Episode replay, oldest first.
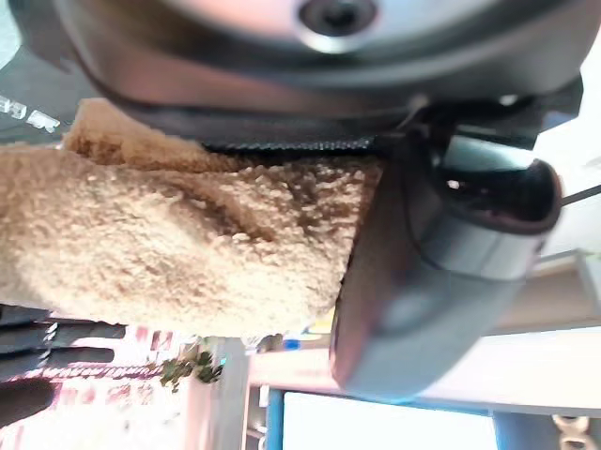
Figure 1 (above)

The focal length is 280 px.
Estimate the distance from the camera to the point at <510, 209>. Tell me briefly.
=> Estimated at 54 millimeters.
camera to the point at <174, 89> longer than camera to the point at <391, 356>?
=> nope
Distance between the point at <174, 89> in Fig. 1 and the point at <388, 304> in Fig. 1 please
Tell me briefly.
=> Approximately 62 millimeters.
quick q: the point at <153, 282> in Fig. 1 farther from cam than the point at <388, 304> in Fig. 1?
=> yep
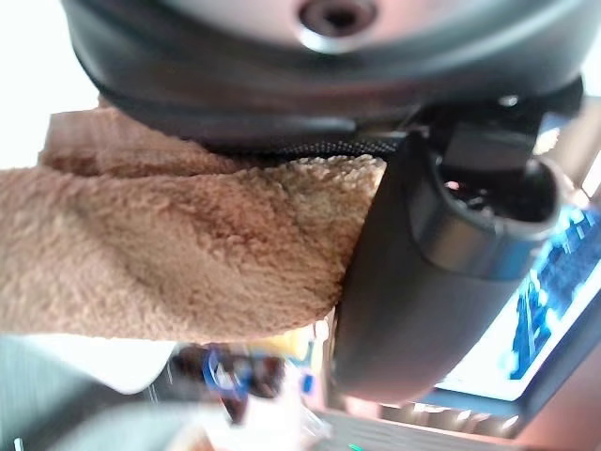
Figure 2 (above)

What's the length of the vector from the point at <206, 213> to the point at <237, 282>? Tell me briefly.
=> Straight line: 22 millimeters.
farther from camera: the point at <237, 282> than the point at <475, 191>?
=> yep
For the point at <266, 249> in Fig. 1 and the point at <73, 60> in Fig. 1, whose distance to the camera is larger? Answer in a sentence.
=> That would be the point at <73, 60> in Fig. 1.
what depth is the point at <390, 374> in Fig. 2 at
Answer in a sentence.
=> The camera is 80 millimeters from the point at <390, 374> in Fig. 2.
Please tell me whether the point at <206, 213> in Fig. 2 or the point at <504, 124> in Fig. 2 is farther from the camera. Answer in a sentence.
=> It would be the point at <206, 213> in Fig. 2.
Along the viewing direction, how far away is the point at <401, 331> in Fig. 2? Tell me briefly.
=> 72 millimeters, roughly.
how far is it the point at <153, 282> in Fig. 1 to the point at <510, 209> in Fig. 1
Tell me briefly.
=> Best guess: 96 millimeters.
